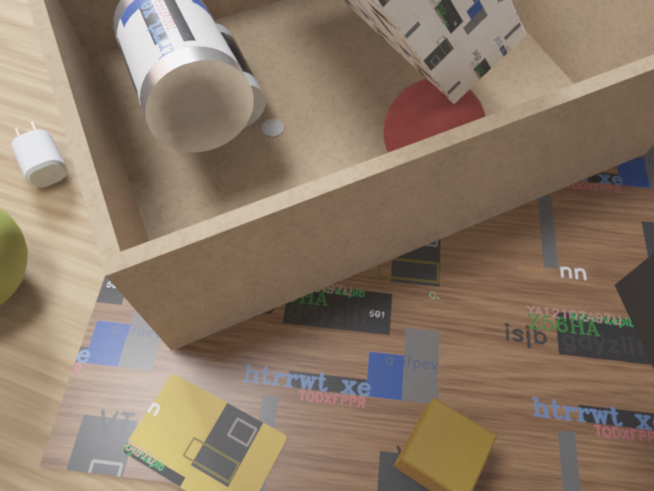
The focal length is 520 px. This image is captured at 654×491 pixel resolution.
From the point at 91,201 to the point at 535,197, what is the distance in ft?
1.023

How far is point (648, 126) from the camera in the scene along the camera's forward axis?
1.251ft

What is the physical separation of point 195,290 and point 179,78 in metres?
0.125

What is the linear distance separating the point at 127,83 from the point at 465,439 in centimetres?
39.1

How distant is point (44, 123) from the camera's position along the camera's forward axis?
0.441 meters

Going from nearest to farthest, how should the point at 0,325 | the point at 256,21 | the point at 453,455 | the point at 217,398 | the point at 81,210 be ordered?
the point at 453,455 → the point at 217,398 → the point at 0,325 → the point at 81,210 → the point at 256,21

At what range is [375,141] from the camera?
0.429m

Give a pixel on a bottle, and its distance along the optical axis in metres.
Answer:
(182, 73), 0.306 metres

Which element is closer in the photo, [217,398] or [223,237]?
[223,237]

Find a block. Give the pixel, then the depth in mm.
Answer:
(445, 449), 285 mm

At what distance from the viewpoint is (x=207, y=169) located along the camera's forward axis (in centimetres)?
41.5

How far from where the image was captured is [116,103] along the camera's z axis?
1.465 feet

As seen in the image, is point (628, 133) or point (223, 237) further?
point (628, 133)

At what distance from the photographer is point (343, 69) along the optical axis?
0.467m

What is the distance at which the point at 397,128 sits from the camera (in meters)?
0.365

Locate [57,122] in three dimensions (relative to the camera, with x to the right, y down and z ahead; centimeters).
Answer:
(-22.7, -10.4, 44.2)

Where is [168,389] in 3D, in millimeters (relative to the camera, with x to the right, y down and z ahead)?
(-101, 93, 337)

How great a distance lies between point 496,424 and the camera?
32.9cm

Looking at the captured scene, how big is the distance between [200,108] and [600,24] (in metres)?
0.318
